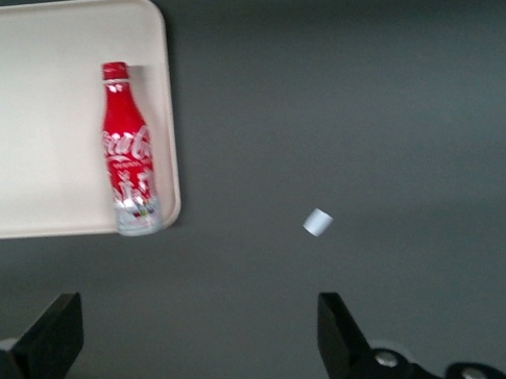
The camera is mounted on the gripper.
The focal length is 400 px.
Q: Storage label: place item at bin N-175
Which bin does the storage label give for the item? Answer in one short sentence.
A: The item goes in bin N-175.
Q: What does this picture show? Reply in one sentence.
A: A red Coca-Cola bottle lies on a pale tray on a dark grey surface, with a small white object nearby and two black gripper fingers at the bottom edge.
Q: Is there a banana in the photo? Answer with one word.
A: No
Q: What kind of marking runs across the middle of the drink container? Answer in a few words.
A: White cursive lettering
Q: The gripper tips — how far from the bottle @ (x=129, y=152) (meters)?
A: 0.297 m.
